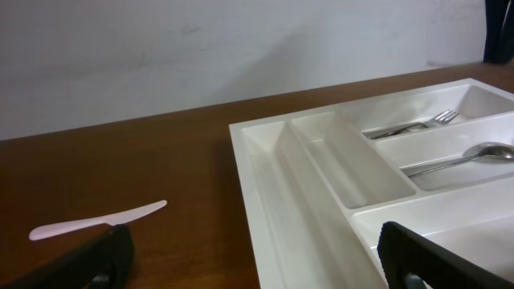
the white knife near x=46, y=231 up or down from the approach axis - down
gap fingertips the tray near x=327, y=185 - 20.0 centimetres
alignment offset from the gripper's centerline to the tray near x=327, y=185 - 7.5 centimetres right, then 9.1 centimetres down
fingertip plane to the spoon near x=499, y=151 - 23.8 centimetres
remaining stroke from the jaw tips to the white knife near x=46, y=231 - 18.1 centimetres
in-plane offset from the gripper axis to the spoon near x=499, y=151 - 32.4 centimetres right, then 8.8 centimetres down
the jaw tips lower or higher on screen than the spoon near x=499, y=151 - lower
